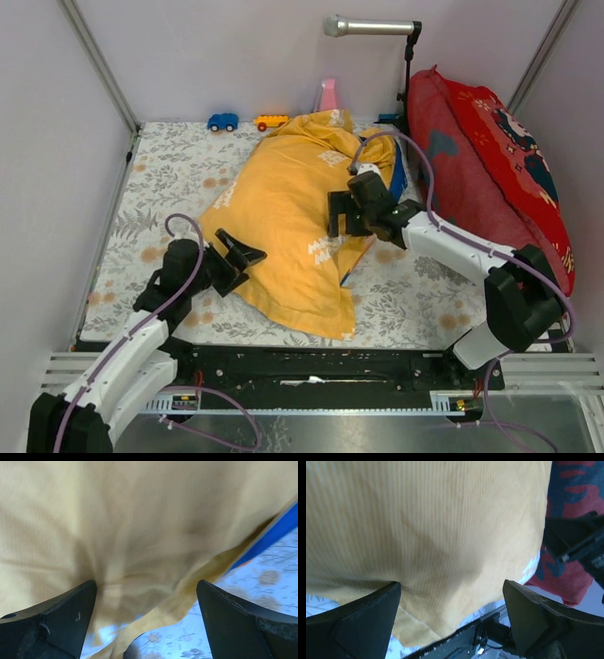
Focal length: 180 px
Determine how far the end effector tips are from the blue strip @ (297,514).

About 184 millimetres.

